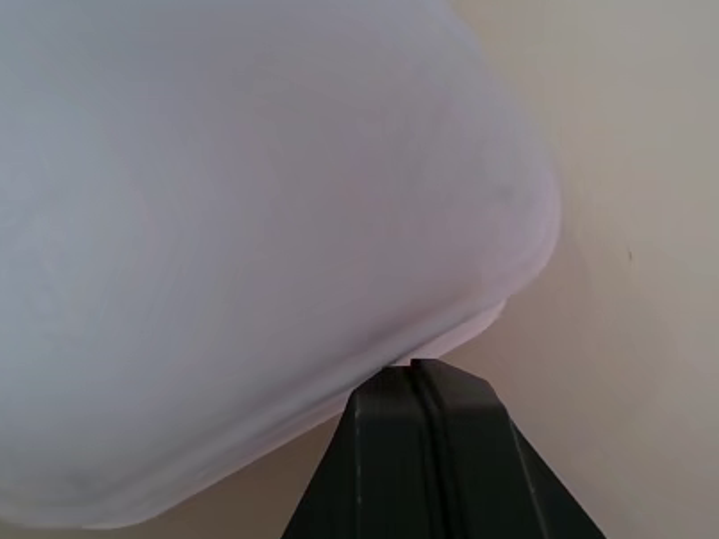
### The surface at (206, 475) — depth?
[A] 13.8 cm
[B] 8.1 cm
B

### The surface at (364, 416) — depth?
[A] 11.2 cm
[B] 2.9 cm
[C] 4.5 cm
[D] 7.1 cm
D

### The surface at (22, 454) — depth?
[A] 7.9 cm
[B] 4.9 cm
A

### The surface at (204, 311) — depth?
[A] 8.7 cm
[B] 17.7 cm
A

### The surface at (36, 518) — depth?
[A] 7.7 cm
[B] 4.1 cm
A

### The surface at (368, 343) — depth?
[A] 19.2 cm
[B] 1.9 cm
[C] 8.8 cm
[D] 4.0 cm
C

